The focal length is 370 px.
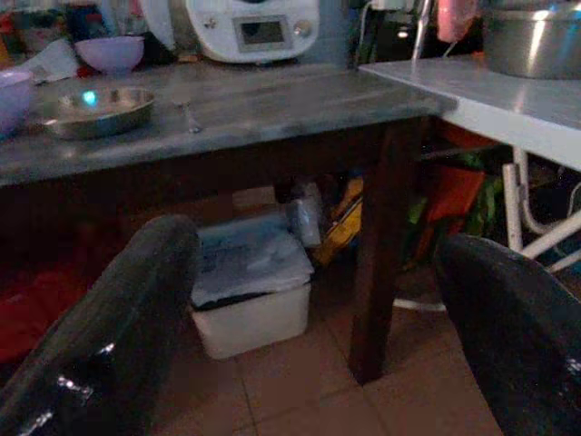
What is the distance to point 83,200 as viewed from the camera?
0.421m

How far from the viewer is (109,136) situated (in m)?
0.445

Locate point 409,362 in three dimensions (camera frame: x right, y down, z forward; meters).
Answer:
(0.314, 0.388, 0.968)

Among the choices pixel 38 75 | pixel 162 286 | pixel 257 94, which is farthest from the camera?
pixel 38 75

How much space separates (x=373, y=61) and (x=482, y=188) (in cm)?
48.8

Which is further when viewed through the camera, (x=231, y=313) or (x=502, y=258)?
(x=231, y=313)

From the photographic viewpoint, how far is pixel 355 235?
0.976 metres

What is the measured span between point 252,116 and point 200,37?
1.217ft

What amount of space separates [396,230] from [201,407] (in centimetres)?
64.4

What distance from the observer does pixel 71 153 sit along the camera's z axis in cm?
41.2

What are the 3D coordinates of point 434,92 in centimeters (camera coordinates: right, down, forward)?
(23.0, -20.1, 58.7)

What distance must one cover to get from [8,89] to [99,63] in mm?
390

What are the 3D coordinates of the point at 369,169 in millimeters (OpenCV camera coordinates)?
(129, -78, 606)

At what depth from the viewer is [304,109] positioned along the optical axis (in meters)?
0.505

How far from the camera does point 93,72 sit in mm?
792

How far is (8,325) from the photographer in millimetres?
597

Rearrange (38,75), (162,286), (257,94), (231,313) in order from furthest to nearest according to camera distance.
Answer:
(231,313) → (38,75) → (257,94) → (162,286)

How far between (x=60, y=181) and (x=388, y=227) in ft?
1.632

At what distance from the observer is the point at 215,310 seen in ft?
2.909

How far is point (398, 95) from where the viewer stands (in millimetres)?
543

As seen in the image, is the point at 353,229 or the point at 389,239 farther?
the point at 353,229

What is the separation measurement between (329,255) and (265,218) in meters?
0.212

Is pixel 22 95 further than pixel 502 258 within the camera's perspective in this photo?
Yes
